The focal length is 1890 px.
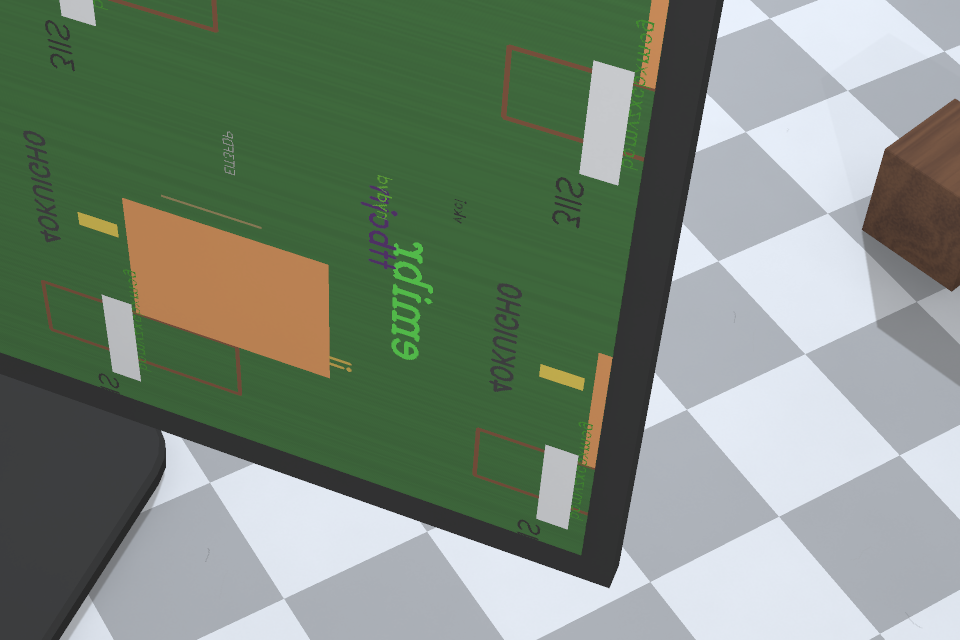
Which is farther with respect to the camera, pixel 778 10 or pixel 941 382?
pixel 778 10

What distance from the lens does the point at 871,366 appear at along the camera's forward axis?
2.428 ft

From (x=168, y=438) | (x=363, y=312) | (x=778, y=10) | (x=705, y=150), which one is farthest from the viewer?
(x=778, y=10)

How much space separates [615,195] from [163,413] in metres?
0.180

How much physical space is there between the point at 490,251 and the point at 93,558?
0.273m

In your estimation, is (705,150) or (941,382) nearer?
(941,382)

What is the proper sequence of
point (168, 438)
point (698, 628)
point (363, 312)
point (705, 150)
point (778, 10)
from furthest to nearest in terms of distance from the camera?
1. point (778, 10)
2. point (705, 150)
3. point (168, 438)
4. point (698, 628)
5. point (363, 312)

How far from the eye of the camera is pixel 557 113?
396mm

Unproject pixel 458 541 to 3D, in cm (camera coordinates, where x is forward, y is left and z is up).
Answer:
(67.4, 0.8, -7.9)

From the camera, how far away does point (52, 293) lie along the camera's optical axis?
0.510m

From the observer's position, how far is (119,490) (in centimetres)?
66.9

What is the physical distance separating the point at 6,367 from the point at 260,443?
8.1 cm

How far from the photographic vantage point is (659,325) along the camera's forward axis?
434mm

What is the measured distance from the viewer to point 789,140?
2.708ft

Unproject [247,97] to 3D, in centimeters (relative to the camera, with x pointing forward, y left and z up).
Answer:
(42.8, 5.3, 5.0)

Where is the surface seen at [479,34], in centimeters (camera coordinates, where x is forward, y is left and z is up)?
(38.9, 0.0, 5.9)

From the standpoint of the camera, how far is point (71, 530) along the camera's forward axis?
657 mm

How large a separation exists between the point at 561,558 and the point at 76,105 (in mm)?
174

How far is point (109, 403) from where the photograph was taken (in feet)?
1.765

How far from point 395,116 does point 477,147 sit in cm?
1.9

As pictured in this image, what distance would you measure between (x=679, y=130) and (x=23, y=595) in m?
0.344

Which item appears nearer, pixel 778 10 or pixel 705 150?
pixel 705 150

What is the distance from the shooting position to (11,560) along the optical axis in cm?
64.7
